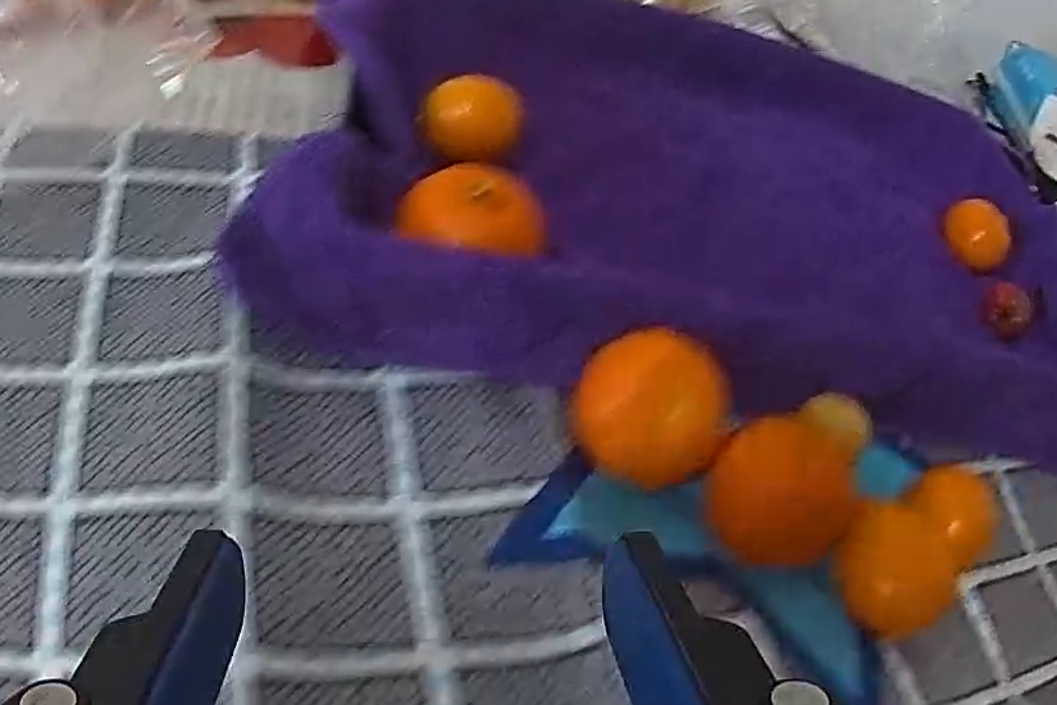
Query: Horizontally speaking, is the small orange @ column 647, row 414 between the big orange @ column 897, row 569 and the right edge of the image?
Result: no
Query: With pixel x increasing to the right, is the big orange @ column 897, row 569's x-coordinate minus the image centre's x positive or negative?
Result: positive
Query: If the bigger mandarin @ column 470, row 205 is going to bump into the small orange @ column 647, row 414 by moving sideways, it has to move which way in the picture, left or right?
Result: right
